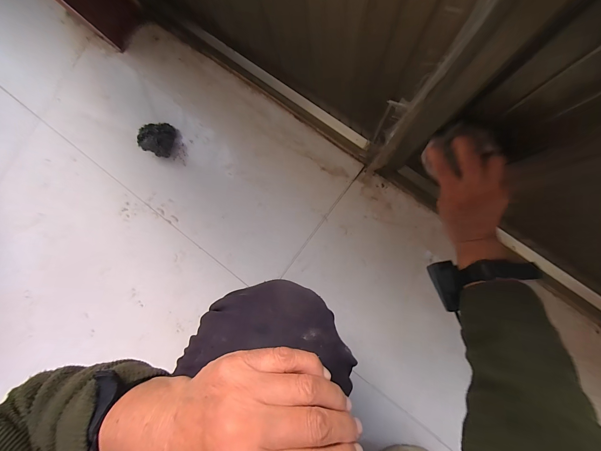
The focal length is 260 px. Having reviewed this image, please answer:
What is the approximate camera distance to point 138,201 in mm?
702

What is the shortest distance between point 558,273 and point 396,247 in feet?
0.990

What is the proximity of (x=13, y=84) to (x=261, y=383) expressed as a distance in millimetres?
1238

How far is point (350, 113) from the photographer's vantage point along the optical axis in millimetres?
557

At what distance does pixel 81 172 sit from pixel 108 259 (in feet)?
0.903

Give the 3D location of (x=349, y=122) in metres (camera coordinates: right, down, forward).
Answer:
(0.108, -0.227, 0.567)

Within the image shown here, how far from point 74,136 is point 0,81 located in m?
0.389

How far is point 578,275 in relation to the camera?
0.656 meters

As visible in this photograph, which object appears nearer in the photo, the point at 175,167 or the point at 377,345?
the point at 377,345

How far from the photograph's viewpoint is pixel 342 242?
1.998 feet

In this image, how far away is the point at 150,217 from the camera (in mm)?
683

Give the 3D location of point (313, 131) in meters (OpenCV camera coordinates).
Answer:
(0.033, -0.228, 0.625)

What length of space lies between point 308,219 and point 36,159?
0.773 metres

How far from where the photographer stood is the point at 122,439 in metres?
0.177

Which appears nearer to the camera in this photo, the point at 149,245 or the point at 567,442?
the point at 567,442

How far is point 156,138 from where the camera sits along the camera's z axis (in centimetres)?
62.9

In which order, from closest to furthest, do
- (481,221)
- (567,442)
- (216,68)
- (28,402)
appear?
(567,442) → (28,402) → (481,221) → (216,68)

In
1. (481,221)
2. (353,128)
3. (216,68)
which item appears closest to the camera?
(481,221)

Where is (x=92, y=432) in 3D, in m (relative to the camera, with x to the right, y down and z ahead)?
(-0.152, 0.151, 0.189)

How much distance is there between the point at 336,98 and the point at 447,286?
0.425m

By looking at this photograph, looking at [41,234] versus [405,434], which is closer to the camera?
[405,434]

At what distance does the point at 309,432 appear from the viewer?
14.8 centimetres

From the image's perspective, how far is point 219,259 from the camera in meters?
0.646
